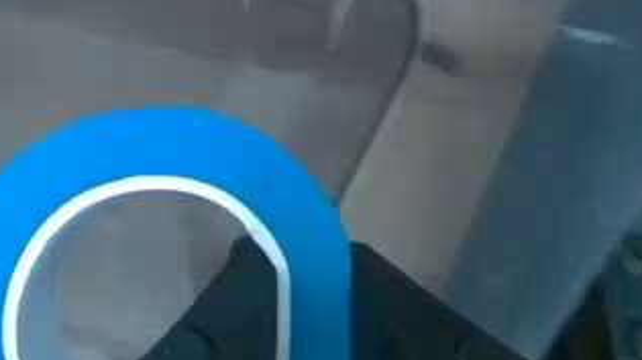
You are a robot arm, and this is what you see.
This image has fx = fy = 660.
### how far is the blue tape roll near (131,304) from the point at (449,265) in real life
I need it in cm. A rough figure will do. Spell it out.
Ten centimetres.

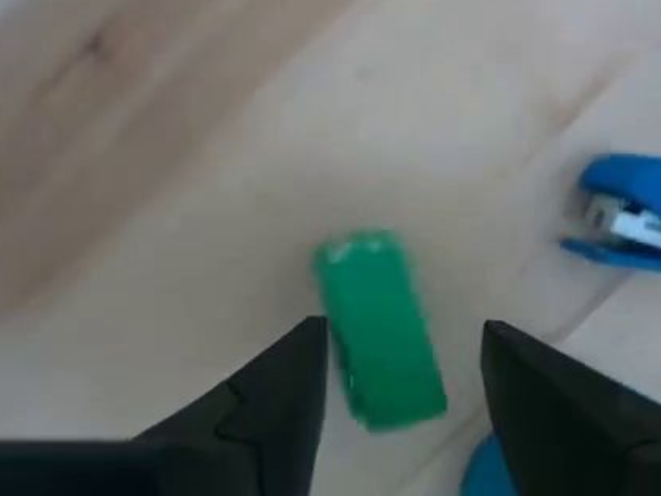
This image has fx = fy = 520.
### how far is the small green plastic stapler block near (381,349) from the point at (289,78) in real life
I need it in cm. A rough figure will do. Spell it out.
Six centimetres.

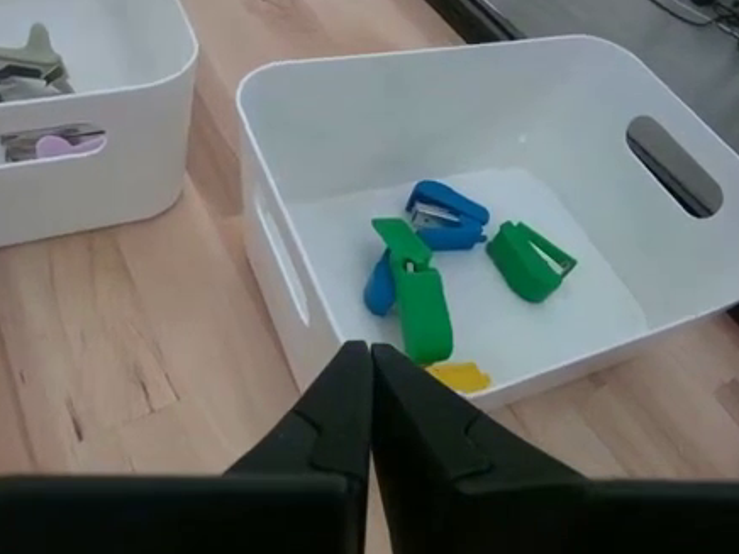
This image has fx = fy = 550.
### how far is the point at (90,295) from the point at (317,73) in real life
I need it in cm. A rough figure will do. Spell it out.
Thirteen centimetres.

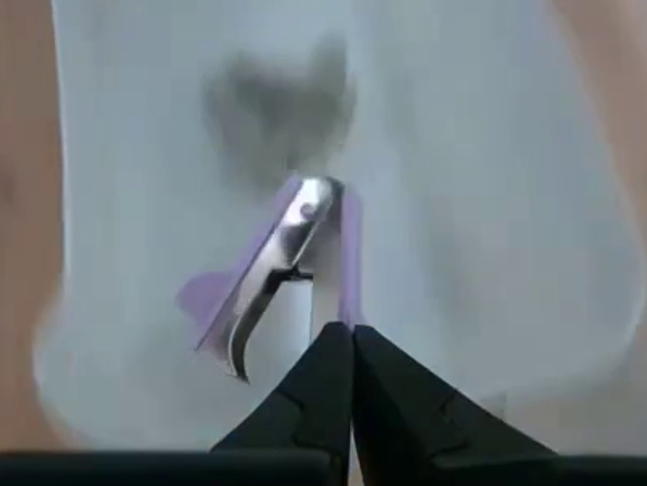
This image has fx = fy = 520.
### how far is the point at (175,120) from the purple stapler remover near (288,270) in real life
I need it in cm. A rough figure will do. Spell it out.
Eleven centimetres.

